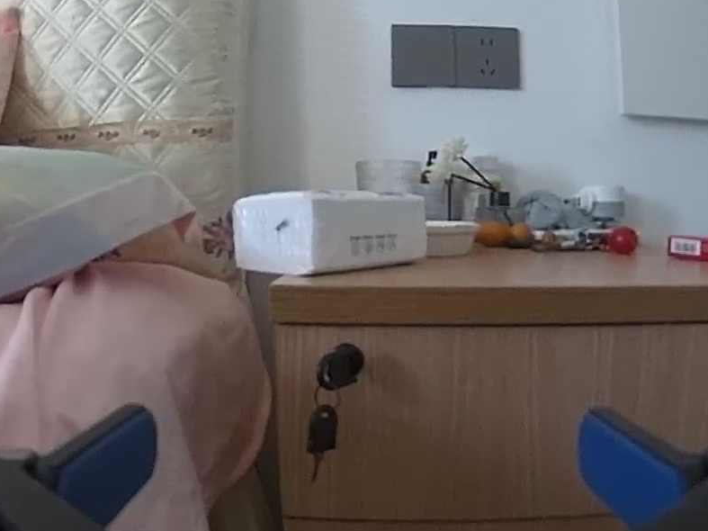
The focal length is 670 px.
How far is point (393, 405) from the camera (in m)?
0.431
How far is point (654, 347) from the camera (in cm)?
42.1
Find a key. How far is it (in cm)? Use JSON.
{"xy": [323, 429], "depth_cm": 40.9}
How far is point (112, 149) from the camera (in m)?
0.713
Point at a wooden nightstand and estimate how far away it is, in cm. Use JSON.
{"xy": [546, 290], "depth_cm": 41.7}
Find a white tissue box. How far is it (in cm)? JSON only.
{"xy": [330, 231], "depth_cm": 46.8}
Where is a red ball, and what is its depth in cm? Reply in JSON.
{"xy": [622, 242], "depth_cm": 64.3}
